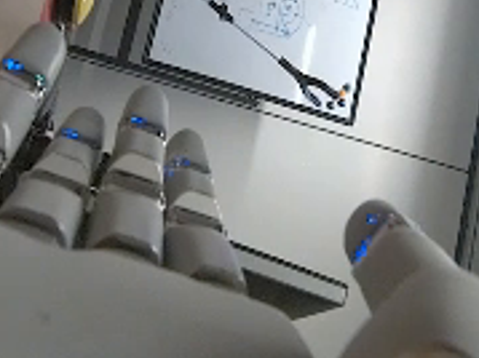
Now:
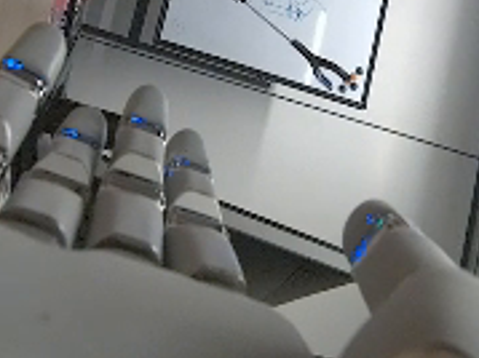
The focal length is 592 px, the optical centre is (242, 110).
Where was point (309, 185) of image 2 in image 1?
[299, 202]
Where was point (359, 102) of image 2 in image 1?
[348, 119]
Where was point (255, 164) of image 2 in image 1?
[246, 181]
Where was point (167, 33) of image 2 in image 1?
[155, 52]
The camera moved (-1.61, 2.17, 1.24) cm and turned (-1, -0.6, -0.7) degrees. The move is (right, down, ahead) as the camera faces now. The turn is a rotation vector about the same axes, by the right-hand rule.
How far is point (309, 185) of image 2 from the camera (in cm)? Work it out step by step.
In image 1: (299, 202)
Lens distortion: small, but non-square pixels can throw off triangulation
Depth by eye ≈ 237.7 cm
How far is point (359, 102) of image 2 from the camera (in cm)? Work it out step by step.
In image 1: (348, 119)
Lens distortion: small
With the camera's turn undone = (348, 119) rotated by (1, 0.6, 0.7) degrees = (354, 110)
Disparity in y = 110 − 102 = 8 px, too small to triangulate
Depth by eye ≈ 217.6 cm
